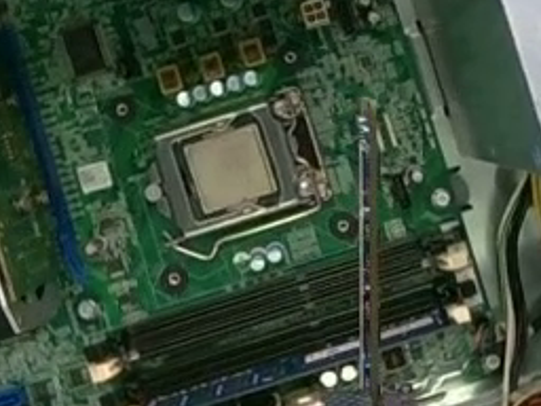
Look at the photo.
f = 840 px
Is the breadth of the processor socket at (237,168) smaller than 60mm?
Options: No | Yes
Yes

From end to end, how long is the processor socket at (237,168)?
Options: 236mm | 67mm | 125mm | 444mm
67mm

